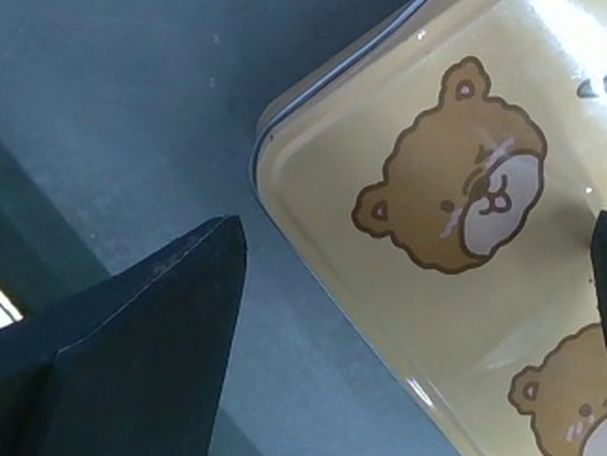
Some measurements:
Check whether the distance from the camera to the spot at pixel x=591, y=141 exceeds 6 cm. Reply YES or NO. YES
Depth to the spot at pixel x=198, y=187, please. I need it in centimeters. 18.3 cm
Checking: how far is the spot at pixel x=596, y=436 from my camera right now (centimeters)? 15.0 cm
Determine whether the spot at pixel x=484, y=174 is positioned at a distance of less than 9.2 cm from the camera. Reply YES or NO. NO
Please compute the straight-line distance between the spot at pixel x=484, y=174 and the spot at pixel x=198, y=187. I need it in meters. 0.077 m
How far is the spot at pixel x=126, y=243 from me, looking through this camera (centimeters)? 18.6 cm
